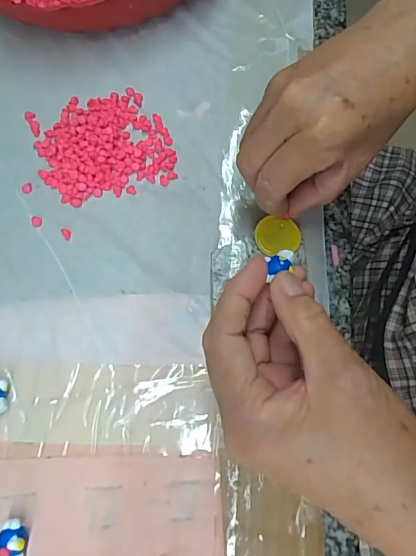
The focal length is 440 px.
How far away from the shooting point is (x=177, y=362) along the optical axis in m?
0.278

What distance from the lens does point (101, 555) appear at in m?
0.256

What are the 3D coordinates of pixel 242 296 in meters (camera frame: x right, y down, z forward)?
(0.017, 0.007, 0.209)

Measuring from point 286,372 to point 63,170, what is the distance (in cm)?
20.7

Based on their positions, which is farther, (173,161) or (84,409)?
(173,161)

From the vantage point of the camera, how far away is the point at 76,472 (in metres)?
0.266

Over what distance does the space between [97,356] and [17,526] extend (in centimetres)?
8.8

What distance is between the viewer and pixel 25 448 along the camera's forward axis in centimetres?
27.1

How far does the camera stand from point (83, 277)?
296 mm

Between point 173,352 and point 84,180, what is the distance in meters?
0.135

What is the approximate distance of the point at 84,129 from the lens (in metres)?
0.319

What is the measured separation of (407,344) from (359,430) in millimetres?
177

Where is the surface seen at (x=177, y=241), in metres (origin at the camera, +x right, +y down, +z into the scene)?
(-0.020, -0.026, 0.300)

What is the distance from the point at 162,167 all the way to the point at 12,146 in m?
0.113

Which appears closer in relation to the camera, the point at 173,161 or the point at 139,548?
the point at 139,548

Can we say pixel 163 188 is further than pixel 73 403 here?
Yes

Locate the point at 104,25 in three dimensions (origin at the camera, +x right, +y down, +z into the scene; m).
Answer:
(-0.081, -0.197, 0.327)

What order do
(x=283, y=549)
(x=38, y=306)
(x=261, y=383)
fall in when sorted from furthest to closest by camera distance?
(x=38, y=306) > (x=283, y=549) > (x=261, y=383)

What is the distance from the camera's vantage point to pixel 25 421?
274mm

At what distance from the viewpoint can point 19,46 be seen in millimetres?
353

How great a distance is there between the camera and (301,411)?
18.3 cm

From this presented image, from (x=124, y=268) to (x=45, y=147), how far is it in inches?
4.47

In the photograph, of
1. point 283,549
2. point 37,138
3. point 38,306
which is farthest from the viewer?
point 37,138
